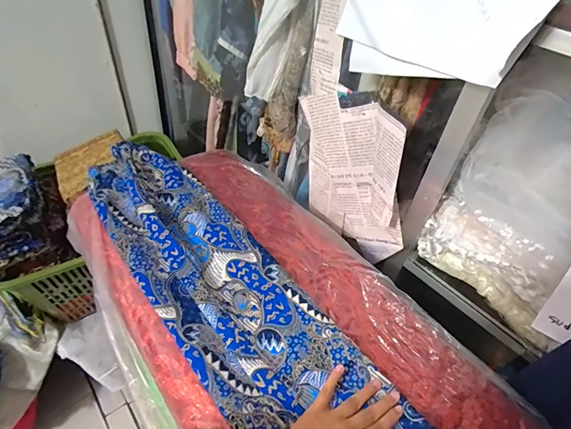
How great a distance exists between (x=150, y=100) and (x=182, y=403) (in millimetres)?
1029

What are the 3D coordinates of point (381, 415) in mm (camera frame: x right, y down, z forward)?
(108, 225, 389)

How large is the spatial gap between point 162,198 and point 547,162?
0.592m

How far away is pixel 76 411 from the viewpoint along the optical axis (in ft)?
3.972

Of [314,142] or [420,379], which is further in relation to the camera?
[314,142]

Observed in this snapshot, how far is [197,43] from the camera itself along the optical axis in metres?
0.870

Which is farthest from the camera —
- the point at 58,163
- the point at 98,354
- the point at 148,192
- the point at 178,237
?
the point at 98,354

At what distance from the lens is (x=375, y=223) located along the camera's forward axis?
24.85 inches

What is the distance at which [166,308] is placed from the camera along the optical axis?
0.469 metres

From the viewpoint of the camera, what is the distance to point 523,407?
0.422 m

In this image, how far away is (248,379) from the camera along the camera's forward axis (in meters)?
0.413

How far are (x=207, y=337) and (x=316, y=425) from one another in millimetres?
169

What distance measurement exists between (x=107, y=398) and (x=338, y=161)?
3.838ft

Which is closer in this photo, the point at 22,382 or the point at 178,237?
the point at 178,237

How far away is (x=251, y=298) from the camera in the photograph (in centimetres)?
48.8

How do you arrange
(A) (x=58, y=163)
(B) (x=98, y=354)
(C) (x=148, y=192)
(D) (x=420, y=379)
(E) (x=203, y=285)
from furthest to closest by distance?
(B) (x=98, y=354), (A) (x=58, y=163), (C) (x=148, y=192), (E) (x=203, y=285), (D) (x=420, y=379)

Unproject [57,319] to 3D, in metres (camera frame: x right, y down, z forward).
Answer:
(-0.651, 0.300, 1.041)

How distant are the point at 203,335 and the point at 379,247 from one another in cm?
35.3

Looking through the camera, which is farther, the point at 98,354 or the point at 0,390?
the point at 98,354

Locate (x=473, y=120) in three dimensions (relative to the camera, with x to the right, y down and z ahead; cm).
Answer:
(25.3, -12.6, 46.1)

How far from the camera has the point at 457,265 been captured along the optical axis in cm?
60.7

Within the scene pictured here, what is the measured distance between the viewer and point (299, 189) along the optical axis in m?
0.811

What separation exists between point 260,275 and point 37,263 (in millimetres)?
643
